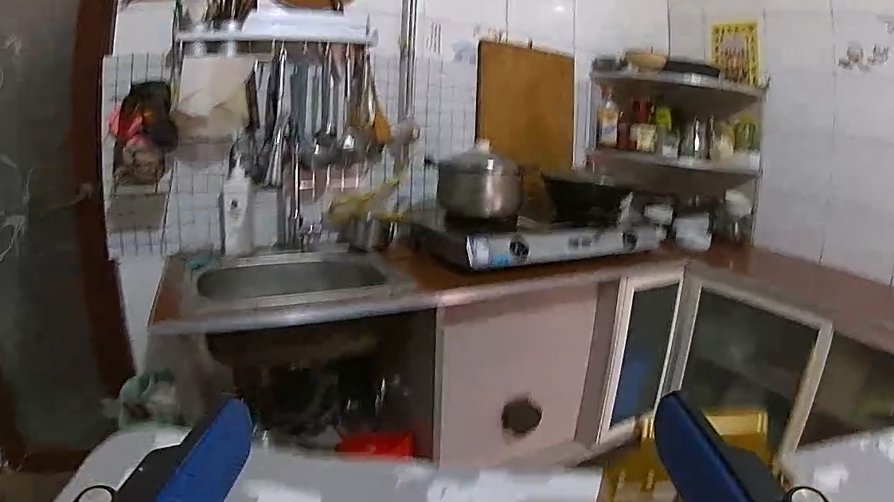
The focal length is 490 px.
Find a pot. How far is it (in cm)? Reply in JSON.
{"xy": [478, 183], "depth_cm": 130.3}
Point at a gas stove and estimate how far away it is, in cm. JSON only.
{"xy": [522, 240], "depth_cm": 125.2}
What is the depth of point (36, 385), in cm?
117.1
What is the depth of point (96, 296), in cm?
122.9
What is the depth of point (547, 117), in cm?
178.9
